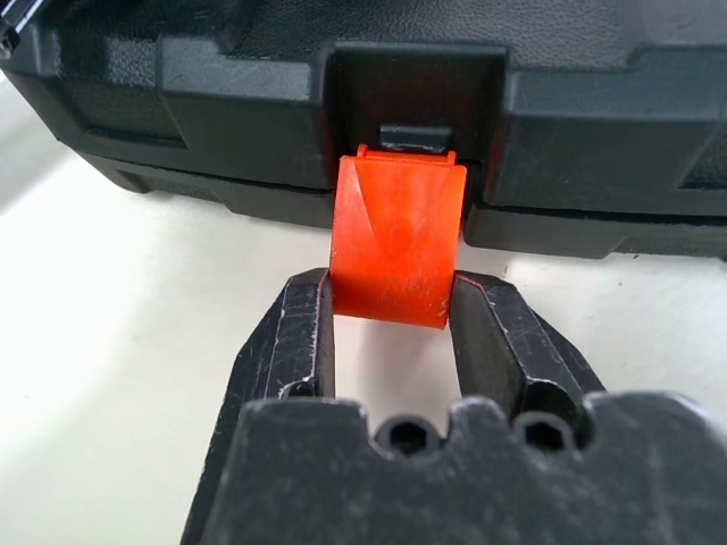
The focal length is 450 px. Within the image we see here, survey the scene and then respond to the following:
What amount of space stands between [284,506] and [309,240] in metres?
0.118

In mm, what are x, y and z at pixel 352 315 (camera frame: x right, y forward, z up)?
(-1, 104, -11)

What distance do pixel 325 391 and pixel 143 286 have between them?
11.8 cm

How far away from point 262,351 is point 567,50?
0.239 ft

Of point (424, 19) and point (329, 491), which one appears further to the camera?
point (424, 19)

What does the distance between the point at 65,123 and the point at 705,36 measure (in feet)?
0.467

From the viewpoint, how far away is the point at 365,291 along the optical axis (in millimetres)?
101

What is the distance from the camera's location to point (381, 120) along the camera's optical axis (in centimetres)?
10.0

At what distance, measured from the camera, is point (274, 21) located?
0.307 feet

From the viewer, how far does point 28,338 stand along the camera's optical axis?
0.157 metres

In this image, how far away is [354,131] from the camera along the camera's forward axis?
0.342 feet

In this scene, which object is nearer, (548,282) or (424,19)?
(424,19)

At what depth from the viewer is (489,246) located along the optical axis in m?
0.125

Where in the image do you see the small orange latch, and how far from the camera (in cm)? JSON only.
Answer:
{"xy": [399, 227], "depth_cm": 9.7}

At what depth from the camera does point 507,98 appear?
0.264 feet

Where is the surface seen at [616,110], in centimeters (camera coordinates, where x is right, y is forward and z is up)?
(4.4, 7.7, 2.7)

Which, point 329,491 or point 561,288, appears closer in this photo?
point 329,491

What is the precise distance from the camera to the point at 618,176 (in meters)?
0.089
